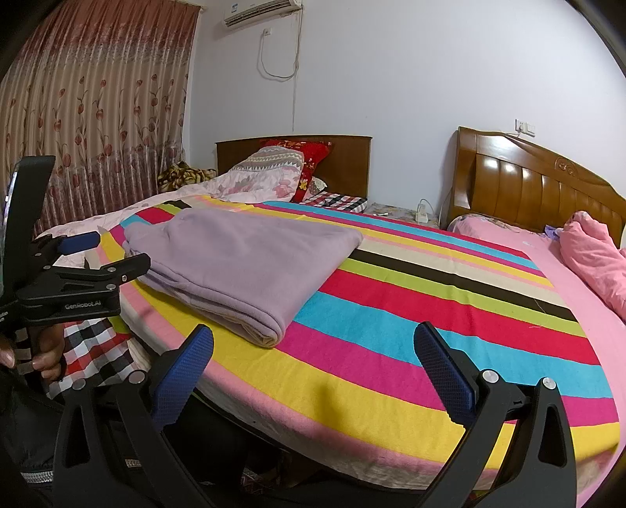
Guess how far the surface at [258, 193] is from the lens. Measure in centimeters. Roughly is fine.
Its depth is about 131 centimeters.

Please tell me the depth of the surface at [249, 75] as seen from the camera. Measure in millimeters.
Looks like 1734 millimeters.

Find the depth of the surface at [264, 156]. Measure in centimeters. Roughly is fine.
158 centimeters, roughly.

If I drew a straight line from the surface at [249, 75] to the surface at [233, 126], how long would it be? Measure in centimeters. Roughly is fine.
54 centimeters or so.

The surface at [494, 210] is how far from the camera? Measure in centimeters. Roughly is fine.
Estimated at 124 centimeters.

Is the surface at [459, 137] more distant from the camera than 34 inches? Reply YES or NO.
YES.

